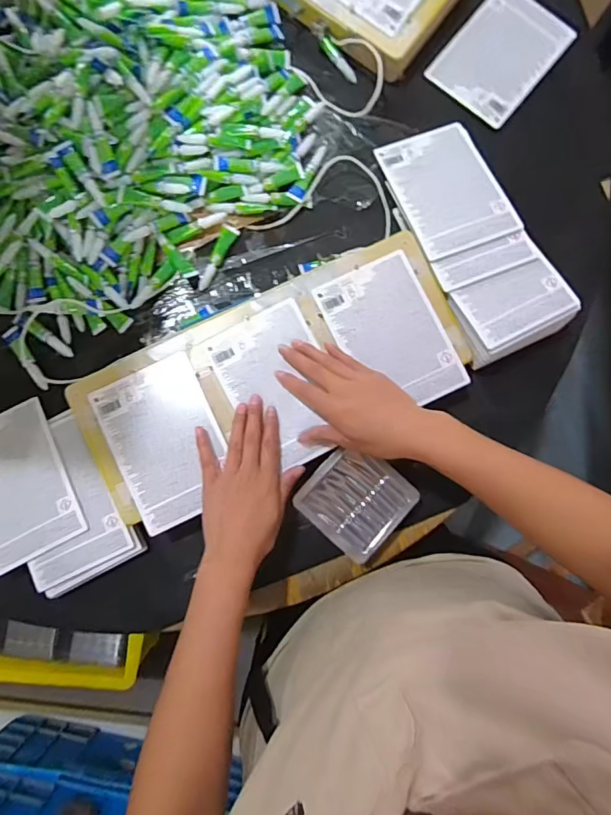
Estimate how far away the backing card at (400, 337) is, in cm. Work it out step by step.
Edge pixels: (355, 269), (424, 405)
True span ≈ 17.0 cm
Span in the image = sqrt((424 - 355)^2 + (405 - 269)^2) = 153 px
Focal length ≈ 480 px
Distance from the camera = focal length * true span / span in the image = 480 * 17.0 / 153 = 53.3 cm
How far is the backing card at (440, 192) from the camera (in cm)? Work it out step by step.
Edge pixels: (417, 134), (474, 247)
True span ≈ 15.0 cm
Span in the image = sqrt((474 - 417)^2 + (247 - 134)^2) = 127 px
Distance from the camera = focal length * true span / span in the image = 480 * 15.0 / 127 = 56.7 cm
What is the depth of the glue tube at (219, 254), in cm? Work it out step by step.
Edge pixels: (234, 226), (198, 290)
True span ≈ 8.6 cm
Span in the image = sqrt((234 - 198)^2 + (290 - 226)^2) = 73 px
Distance from the camera = focal length * true span / span in the image = 480 * 8.6 / 73 = 56.5 cm
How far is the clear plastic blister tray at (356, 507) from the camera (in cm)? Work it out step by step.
Edge pixels: (317, 467), (393, 532)
True span ≈ 11.0 cm
Span in the image = sqrt((393 - 317)^2 + (532 - 467)^2) = 100 px
Distance from the camera = focal length * true span / span in the image = 480 * 11.0 / 100 = 52.8 cm
